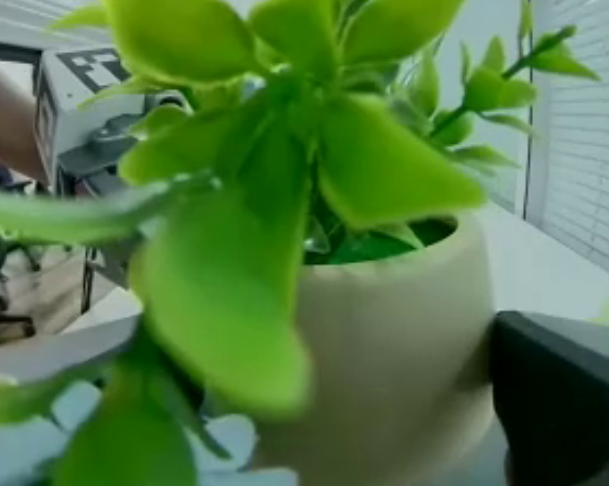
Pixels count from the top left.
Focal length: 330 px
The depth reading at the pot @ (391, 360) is 8.3 centimetres.
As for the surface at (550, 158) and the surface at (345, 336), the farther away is the surface at (550, 158).
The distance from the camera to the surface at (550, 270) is 36.6 centimetres.
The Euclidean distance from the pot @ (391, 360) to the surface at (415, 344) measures 0.7 centimetres.
